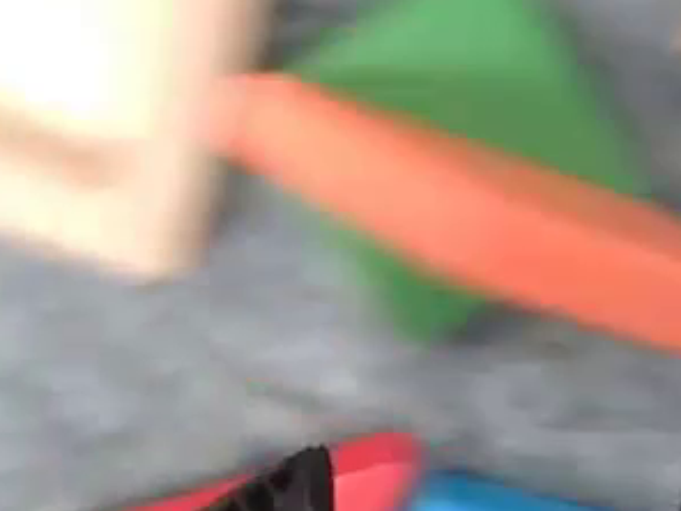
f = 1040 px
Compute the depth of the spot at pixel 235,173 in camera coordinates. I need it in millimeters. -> approx. 132 mm
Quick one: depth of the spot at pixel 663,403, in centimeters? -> approx. 14.0 cm
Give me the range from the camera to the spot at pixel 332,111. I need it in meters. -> approx. 0.114 m
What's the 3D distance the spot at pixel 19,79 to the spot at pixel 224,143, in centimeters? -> approx. 2.6 cm
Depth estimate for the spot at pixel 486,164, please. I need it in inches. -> approx. 4.4 in
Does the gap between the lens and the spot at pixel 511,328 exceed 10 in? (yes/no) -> no
